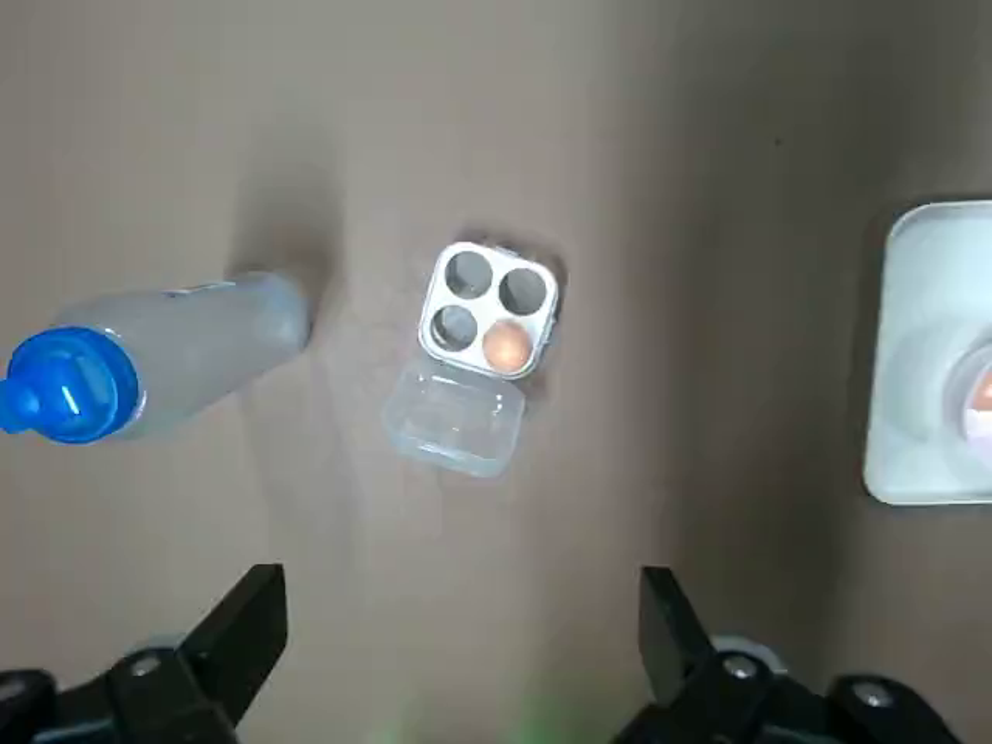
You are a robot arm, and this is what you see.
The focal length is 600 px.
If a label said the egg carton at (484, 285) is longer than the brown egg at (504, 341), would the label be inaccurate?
No

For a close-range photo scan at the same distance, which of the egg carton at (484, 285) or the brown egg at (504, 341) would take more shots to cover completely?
The egg carton

